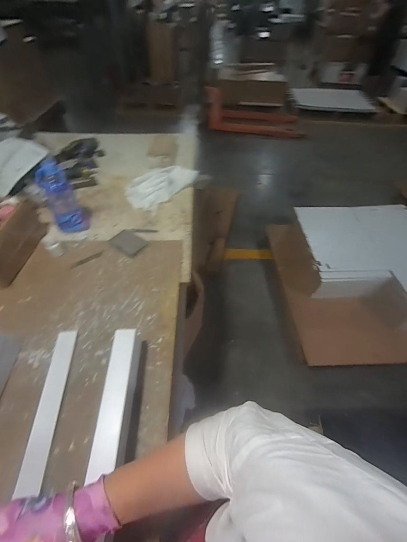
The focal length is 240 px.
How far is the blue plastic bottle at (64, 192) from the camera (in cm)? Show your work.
Edges: (42, 162), (79, 232)
Real span: about 24.7 cm
Span in the image = sqrt((79 - 42)^2 + (232 - 162)^2) = 79 px
Distance = focal length * real span / span in the image = 240 * 24.7 / 79 = 75.0 cm
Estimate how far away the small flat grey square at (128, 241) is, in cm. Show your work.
Edges: (116, 234), (140, 252)
Real span: about 9.3 cm
Span in the image = sqrt((140 - 116)^2 + (252 - 234)^2) = 30 px
Distance = focal length * real span / span in the image = 240 * 9.3 / 30 = 74.4 cm
